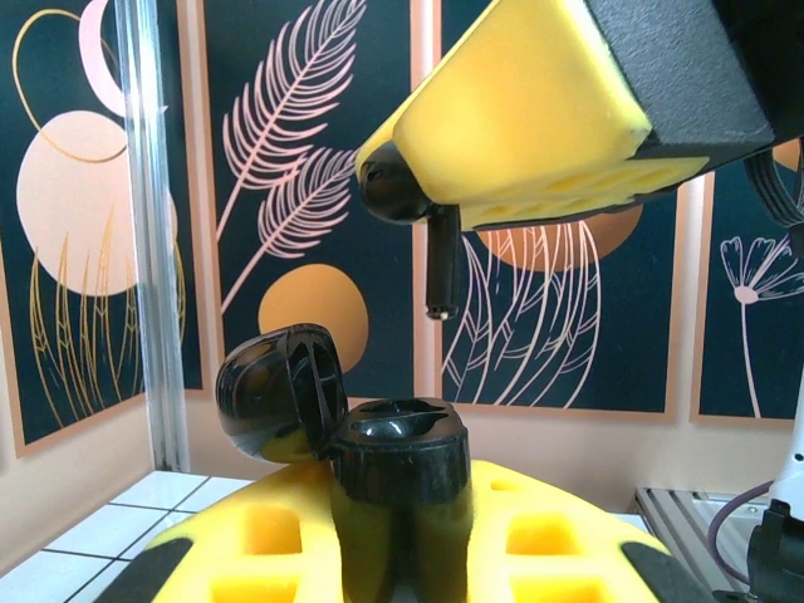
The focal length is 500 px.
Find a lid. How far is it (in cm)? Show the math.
Position in the image: (280, 396)
Opposite edges: (269, 333), (292, 461)
Span in the image = √((292 - 269)² + (461 - 333)²) = 130 px
True span ≈ 2.6 cm
Distance = focal length × true span / span in the image = 500 × 2.6 / 130 = 10.0 cm
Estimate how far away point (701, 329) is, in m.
0.65
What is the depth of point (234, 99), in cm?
73.4
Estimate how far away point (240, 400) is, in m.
0.10
